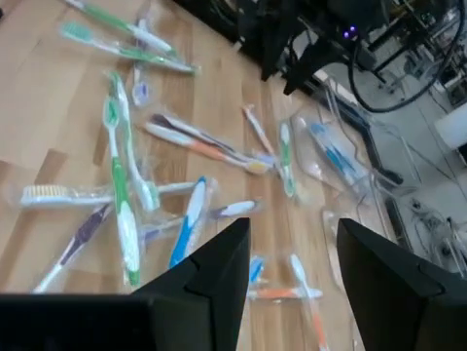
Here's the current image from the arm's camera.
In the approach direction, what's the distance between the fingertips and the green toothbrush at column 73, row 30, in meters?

The green toothbrush at column 73, row 30: 0.297 meters.

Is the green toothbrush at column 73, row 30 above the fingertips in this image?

Yes.

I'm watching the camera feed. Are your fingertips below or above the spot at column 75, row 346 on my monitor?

In the picture, the fingertips are above the spot at column 75, row 346.

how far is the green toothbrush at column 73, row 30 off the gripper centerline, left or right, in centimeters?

Maybe 22.9 centimeters to the left.

